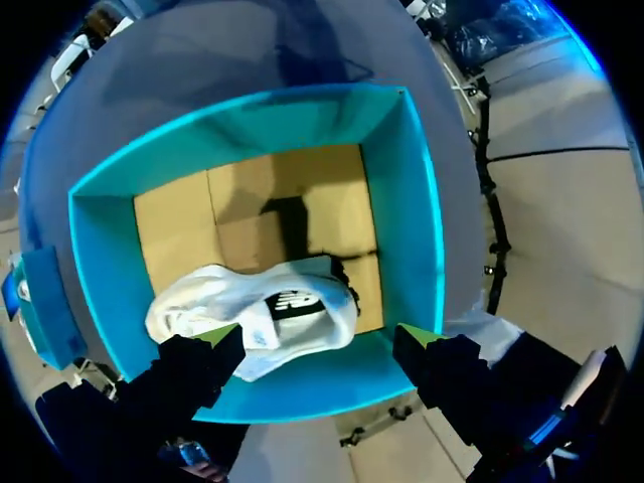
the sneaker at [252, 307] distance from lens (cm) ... 18.3
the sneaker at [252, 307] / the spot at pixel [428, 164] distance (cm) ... 19.5
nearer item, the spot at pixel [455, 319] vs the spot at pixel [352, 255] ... spot at pixel [352, 255]
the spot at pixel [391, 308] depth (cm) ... 27.2
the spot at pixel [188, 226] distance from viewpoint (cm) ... 25.6
